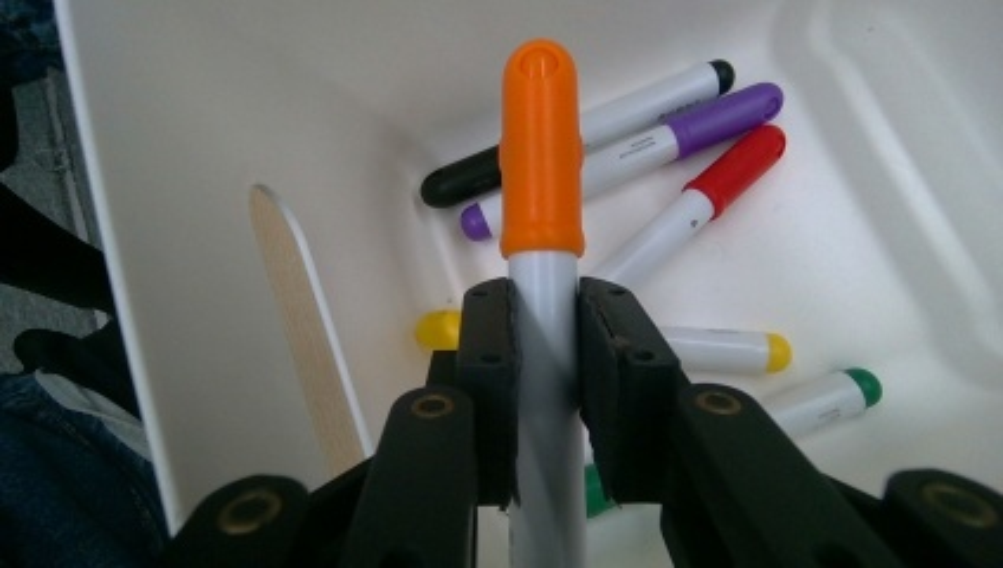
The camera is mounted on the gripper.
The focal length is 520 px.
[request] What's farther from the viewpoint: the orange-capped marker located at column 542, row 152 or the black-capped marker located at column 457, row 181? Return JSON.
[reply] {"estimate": "black-capped marker"}
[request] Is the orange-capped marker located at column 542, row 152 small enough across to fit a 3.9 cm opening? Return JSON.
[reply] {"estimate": true}
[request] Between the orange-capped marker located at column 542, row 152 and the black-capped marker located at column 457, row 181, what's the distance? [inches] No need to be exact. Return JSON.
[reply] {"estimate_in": 4}
